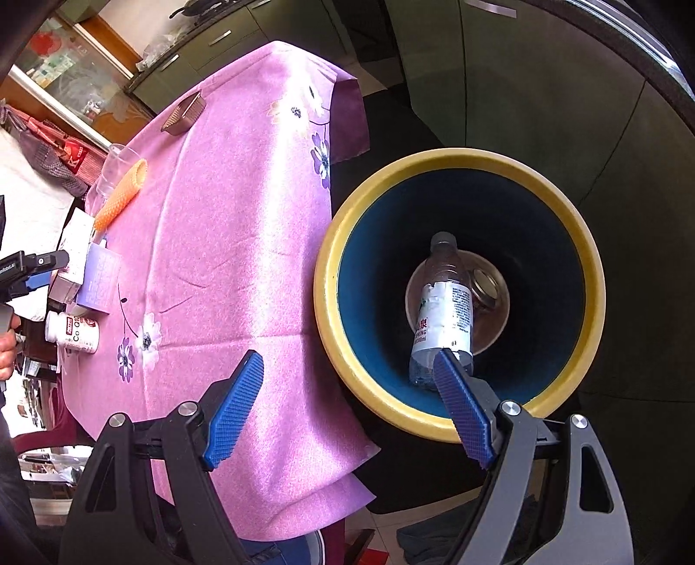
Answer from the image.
the blue trash bin near 348,370 depth - 18.2 cm.
direct distance the spot at pixel 322,417–the spot at pixel 343,357 - 6.2 cm.
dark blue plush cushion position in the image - Dark blue plush cushion not found.
